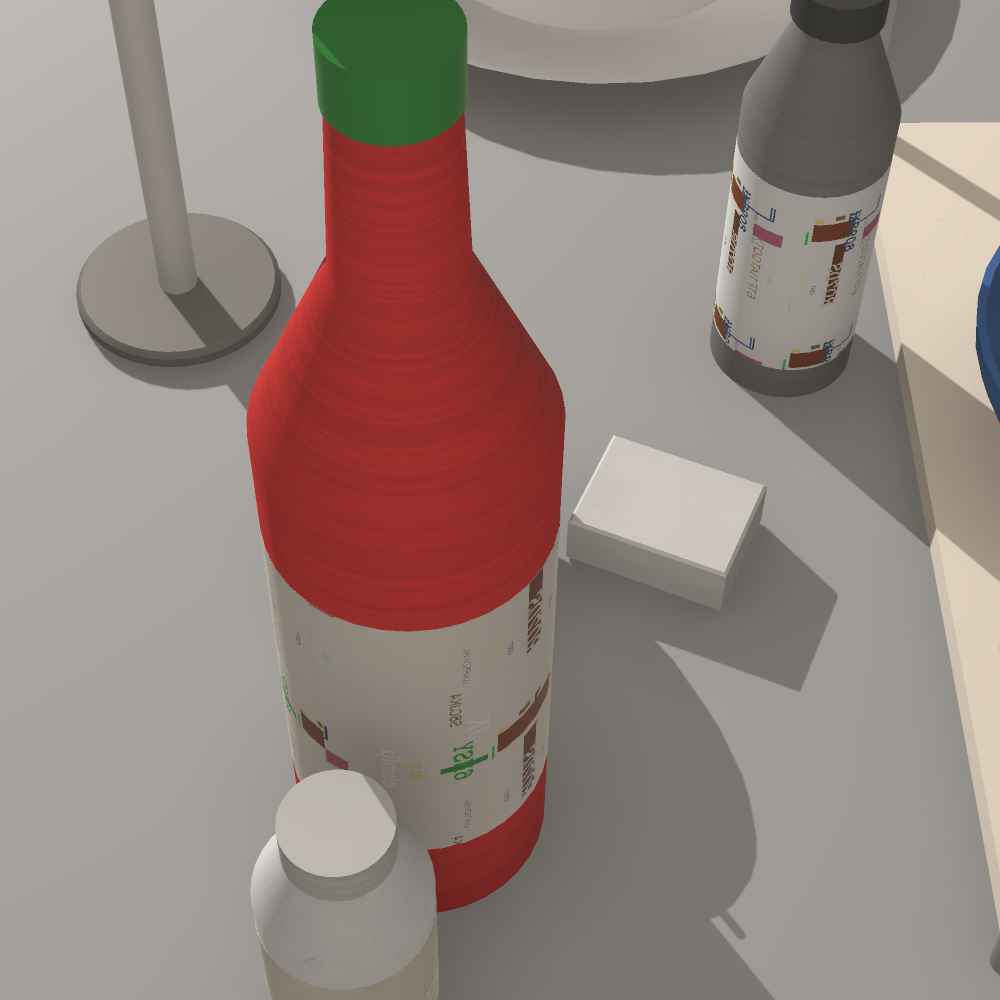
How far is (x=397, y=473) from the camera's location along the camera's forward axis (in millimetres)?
445

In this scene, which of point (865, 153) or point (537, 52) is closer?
point (865, 153)

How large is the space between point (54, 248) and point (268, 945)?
13.78 inches

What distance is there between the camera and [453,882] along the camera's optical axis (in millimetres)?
587

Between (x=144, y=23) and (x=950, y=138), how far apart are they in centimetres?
33.0

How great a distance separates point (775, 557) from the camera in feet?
2.239

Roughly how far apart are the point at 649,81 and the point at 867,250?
157 mm

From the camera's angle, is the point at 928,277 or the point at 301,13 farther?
the point at 301,13

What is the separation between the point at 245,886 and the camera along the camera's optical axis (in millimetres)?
605

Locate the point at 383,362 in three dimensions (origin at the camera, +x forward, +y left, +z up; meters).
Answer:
(0.432, 0.025, 0.030)

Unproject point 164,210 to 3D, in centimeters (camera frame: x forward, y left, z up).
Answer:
(71.1, 11.9, 10.3)

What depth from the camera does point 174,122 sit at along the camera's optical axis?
2.674 feet

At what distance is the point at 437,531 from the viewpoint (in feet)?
1.485

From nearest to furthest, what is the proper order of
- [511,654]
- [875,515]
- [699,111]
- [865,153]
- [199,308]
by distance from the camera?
[511,654]
[865,153]
[875,515]
[199,308]
[699,111]

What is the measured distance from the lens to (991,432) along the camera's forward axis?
0.703 m

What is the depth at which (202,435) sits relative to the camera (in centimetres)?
71.3

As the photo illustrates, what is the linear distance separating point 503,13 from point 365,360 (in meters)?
0.458
